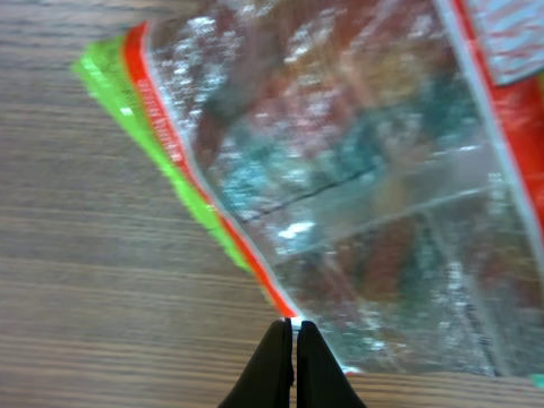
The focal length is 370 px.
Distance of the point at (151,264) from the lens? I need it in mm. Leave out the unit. 151
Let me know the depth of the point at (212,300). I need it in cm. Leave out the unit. 15.7
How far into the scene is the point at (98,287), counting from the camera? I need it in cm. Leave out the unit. 16.1
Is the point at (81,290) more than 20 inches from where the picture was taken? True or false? False
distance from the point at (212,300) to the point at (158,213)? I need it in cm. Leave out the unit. 4.5
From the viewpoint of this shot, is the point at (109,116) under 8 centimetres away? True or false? False
